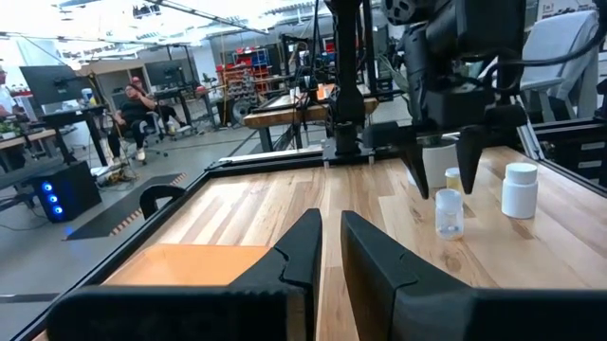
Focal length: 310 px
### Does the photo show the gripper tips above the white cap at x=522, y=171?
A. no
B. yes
A

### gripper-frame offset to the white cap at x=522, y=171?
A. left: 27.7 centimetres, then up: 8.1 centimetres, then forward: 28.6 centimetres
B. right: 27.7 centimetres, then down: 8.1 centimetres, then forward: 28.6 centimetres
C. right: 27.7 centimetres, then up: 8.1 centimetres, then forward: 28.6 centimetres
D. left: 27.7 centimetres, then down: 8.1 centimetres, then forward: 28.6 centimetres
B

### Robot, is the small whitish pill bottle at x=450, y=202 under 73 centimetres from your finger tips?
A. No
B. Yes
B

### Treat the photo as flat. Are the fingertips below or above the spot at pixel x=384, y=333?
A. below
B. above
B

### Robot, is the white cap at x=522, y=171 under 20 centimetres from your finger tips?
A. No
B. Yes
A

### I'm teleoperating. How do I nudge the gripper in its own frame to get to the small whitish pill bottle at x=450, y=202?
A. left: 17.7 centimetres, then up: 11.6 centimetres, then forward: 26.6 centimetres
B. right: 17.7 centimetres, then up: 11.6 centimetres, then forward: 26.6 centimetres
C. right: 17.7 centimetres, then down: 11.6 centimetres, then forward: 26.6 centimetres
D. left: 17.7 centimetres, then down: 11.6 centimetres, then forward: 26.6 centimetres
C

